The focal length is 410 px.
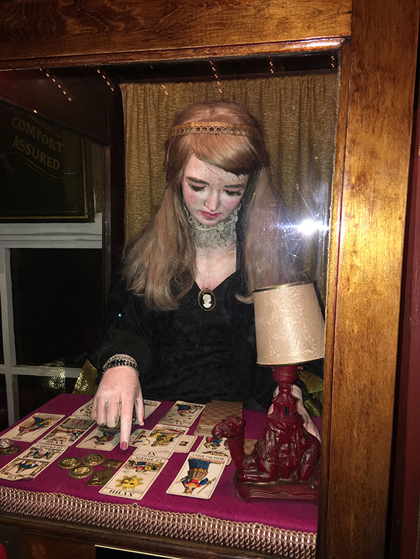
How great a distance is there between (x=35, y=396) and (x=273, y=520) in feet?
2.32

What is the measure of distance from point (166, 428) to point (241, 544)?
33 cm

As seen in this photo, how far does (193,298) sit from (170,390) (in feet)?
0.85

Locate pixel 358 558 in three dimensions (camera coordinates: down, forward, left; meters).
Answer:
(0.51, 0.75, -0.27)

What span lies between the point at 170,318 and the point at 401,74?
0.71 meters

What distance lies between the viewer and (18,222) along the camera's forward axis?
3.52 feet

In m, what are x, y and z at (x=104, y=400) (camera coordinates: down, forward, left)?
(0.30, 1.02, 0.27)

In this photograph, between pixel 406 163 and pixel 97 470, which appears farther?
pixel 97 470

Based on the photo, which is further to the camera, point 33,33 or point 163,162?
point 163,162

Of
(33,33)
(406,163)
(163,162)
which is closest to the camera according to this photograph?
(406,163)

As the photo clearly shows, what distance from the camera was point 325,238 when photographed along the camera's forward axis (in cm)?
75

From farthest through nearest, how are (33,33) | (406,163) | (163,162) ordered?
(163,162), (33,33), (406,163)

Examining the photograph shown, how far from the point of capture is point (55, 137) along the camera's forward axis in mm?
1021

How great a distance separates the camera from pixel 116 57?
2.56 feet

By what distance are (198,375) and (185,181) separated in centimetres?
49

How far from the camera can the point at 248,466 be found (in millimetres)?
883

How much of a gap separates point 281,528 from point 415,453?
0.31 m

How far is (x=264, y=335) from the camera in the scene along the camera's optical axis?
854 mm

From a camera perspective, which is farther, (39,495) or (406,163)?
(39,495)

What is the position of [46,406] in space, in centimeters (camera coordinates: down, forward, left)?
(35, 112, 45)

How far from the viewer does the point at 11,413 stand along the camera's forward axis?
1.13 meters

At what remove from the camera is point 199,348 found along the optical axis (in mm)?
1032

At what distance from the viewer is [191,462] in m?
0.94
